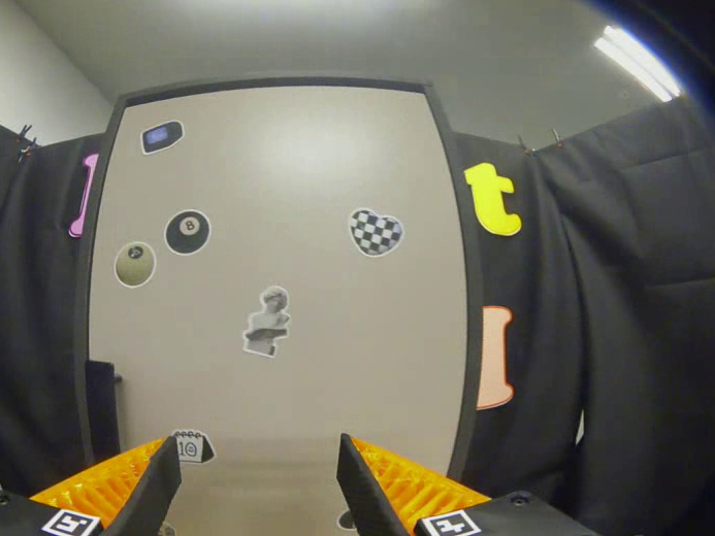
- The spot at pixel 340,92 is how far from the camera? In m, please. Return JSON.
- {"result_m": 0.322}
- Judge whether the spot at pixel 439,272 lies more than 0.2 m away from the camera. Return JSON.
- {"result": true}
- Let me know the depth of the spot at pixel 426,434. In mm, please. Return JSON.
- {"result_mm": 267}
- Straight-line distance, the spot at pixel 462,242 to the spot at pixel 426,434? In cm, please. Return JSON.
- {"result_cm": 20.2}
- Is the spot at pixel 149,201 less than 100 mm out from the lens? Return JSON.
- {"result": false}
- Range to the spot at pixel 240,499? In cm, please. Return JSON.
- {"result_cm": 22.6}
